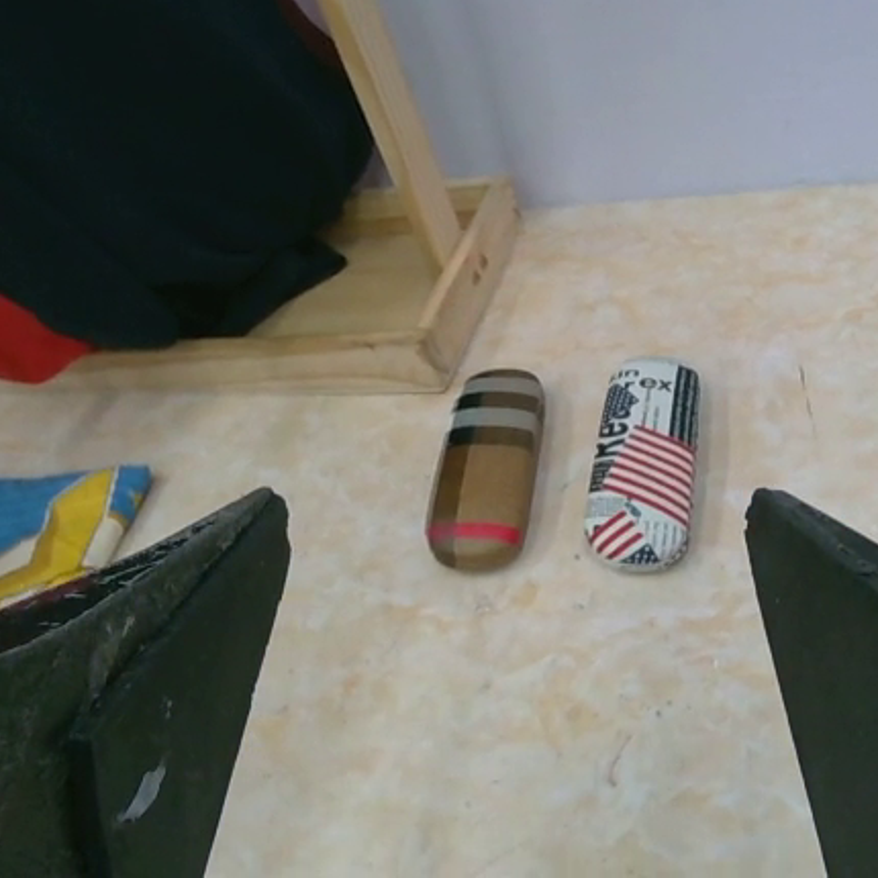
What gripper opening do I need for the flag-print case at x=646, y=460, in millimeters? 61
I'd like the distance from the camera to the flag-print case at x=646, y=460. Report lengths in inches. 18.7
